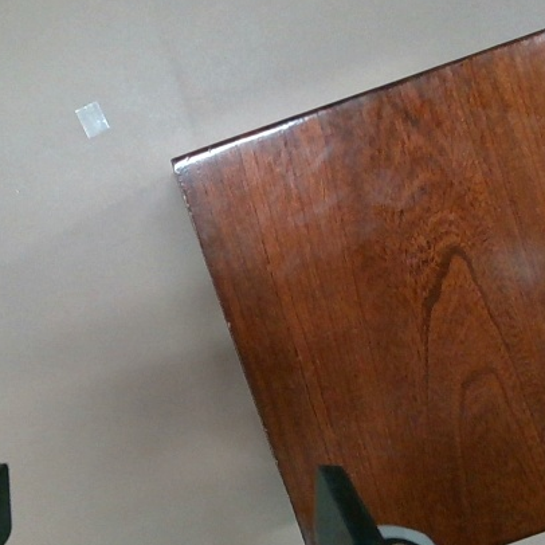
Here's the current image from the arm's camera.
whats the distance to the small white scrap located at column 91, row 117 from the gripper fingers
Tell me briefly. I'd put it at 42.9 centimeters.
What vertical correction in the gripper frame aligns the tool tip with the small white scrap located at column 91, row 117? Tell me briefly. Shift 19.3 centimeters up.
